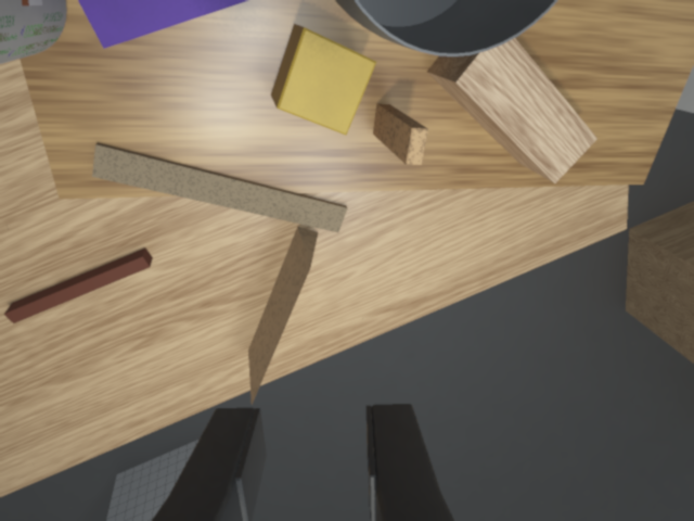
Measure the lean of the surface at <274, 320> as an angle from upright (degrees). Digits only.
0

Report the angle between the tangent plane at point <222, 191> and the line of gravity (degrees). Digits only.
90

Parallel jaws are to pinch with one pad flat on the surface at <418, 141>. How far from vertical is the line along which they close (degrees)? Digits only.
0

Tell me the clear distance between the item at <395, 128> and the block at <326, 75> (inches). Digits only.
1

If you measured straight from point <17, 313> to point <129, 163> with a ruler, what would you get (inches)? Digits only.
6

